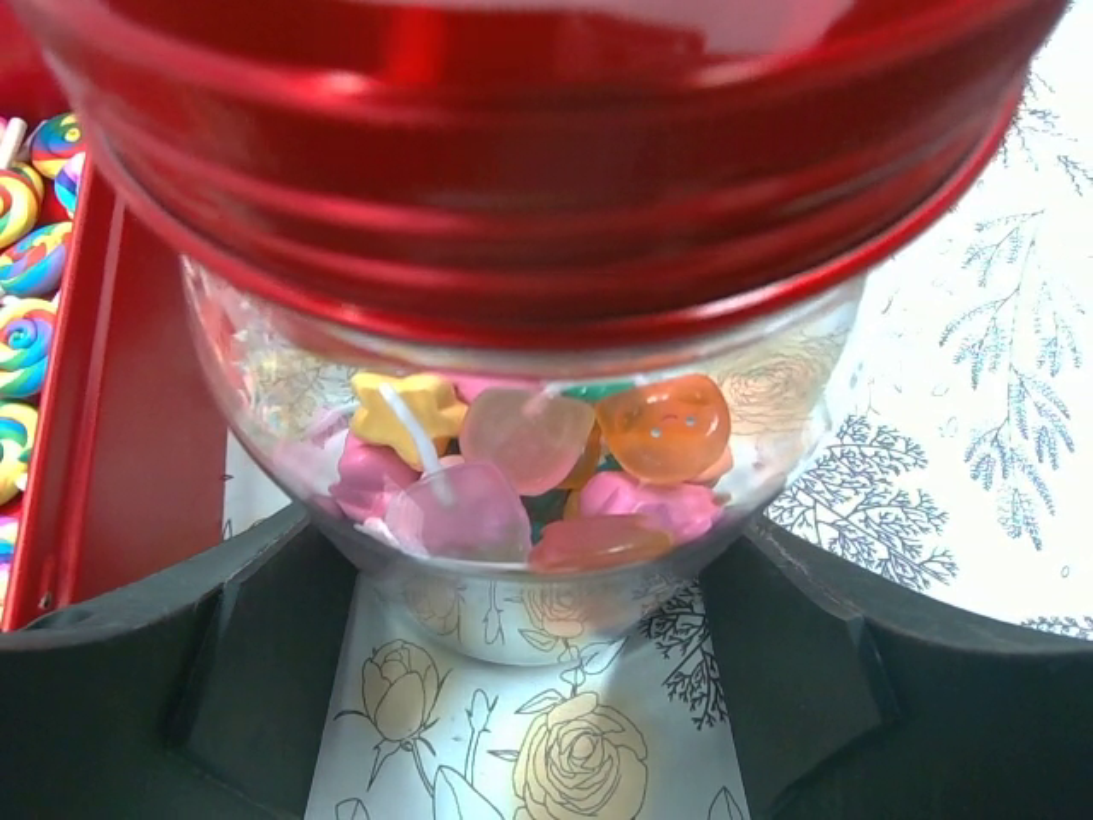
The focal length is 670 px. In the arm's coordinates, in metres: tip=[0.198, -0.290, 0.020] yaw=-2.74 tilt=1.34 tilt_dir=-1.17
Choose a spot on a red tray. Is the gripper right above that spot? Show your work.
Red tray: at (123, 499)
Where the gripper would land: (526, 505)
Error right in the image ≈ -0.068 m
Error up in the image ≈ -0.014 m
Image right, in the arm's axes = (cos(yaw), sin(yaw)) = (cos(-2.74), sin(-2.74)) = (-0.920, -0.391)
Image up, in the arm's axes = (-sin(yaw), cos(yaw)) = (0.391, -0.920)
Move = error right × image right + error up × image up = -0.068 × (-0.920, -0.391) + (-0.014) × (0.391, -0.920) = (0.057, 0.039) m
Goal = tip + move = (0.198, -0.290) + (0.057, 0.039) = (0.255, -0.251) m
Length of the move = √(0.057² + 0.039²) = 0.069 m
Lined up (within 0.02 m)? 0.069 ≥ 0.02, so no
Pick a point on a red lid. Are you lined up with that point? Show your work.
Red lid: at (472, 171)
Where the gripper would land: (526, 505)
Error right in the image ≈ -0.006 m
Error up in the image ≈ -0.018 m (as if seen from straight overhead; perspective puts the point's pixel above the landing spot)
Image right, in the arm's axes = (cos(yaw), sin(yaw)) = (cos(-2.74), sin(-2.74)) = (-0.920, -0.391)
Image up, in the arm's axes = (-sin(yaw), cos(yaw)) = (0.391, -0.920)
Move = error right × image right + error up × image up = -0.006 × (-0.920, -0.391) + (-0.018) × (0.391, -0.920) = (-0.002, 0.019) m
Goal = tip + move = (0.198, -0.290) + (-0.002, 0.019) = (0.196, -0.271) m
Length of the move = √((-0.002)² + 0.019²) = 0.019 m
Lined up (within 0.02 m)? 0.019 < 0.02, so yes
